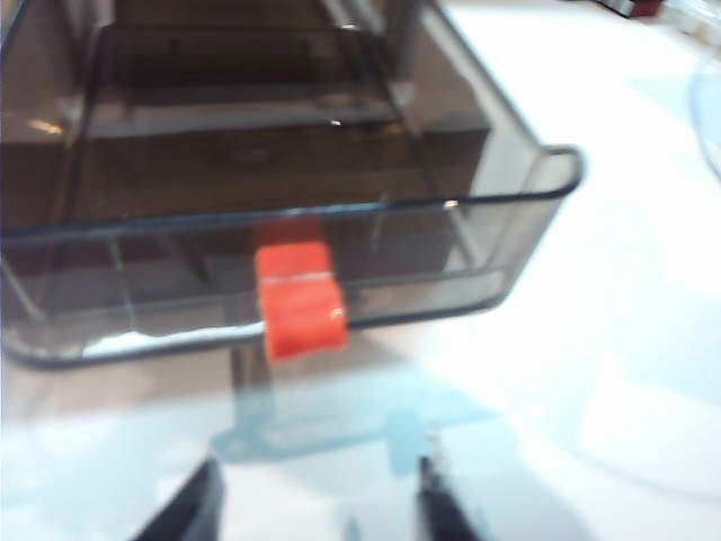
Quick sanity check: point (x=666, y=333) more than 37 cm out from the camera? (yes/no) No.
Of the two, point (x=153, y=513) and point (x=598, y=401), which is closest to the camera? point (x=153, y=513)
Camera-to-point (x=549, y=516) range (cm)? Roughly is fine. 21
So how far away from us is point (x=563, y=388) in this picture (cm)? Roughly is fine. 25
